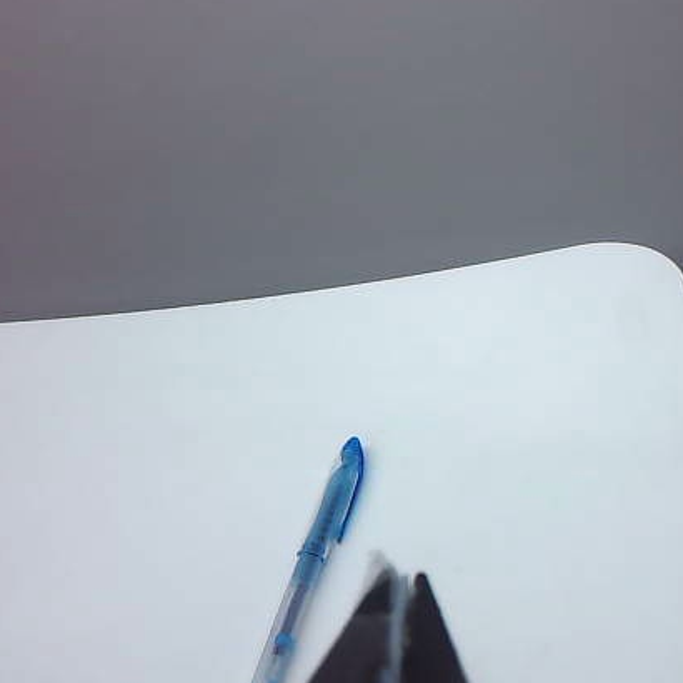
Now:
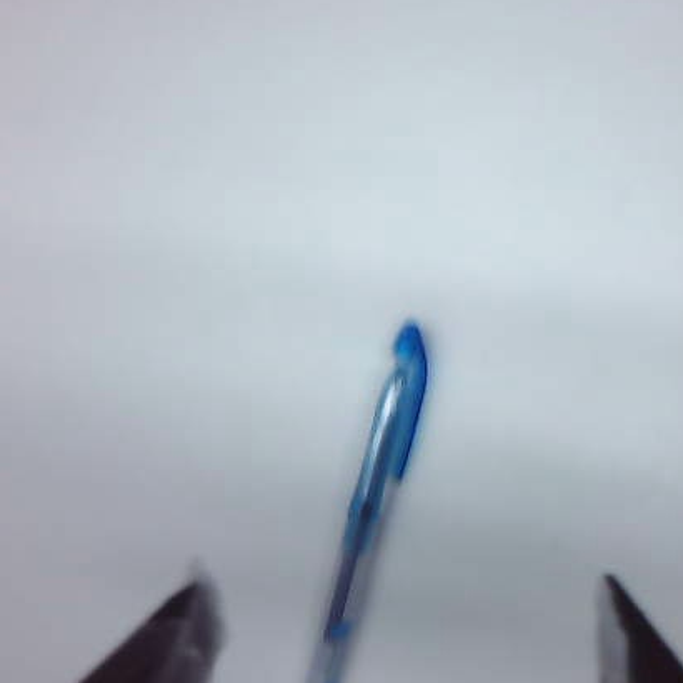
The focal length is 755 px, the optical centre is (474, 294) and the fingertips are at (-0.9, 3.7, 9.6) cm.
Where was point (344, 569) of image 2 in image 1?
[294, 597]
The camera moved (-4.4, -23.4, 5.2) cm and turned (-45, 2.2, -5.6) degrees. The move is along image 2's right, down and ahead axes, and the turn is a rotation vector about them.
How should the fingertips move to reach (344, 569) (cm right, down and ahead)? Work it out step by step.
Match in image 1: (294, 597)
Lens distortion: small
With the camera's turn undone = (294, 597) rotated by (45, -2.2, 5.6) degrees = (259, -50)
Shift in y = -50 - 569 = -619 px
Pixels from centre = -50 - 294 = -344 px
Depth = (focal length * move down - pixels from centre * move ahead) / shift = (755 * (-23.4) - (-344) * 5.2) / (-619) = (-17667 - (-1788.8)) / (-619) = -15878.2 / (-619) = 25.7 cm
Right of the camera = (x - centre x) * depth / focal length = (344 - 474) * 25.7 / 755 = -4.4 cm
Down from the camera = (y - centre y) * depth / focal length = (569 - 294) * 25.7 / 755 = 9.4 cm
Offset = (right, down, depth) - fingertips = (-4.4, 9.4, 25.7) - (-0.9, 3.7, 9.6) = (-3.5, 5.7, 16.1) cm
Would closing now pinch that exact spot? no
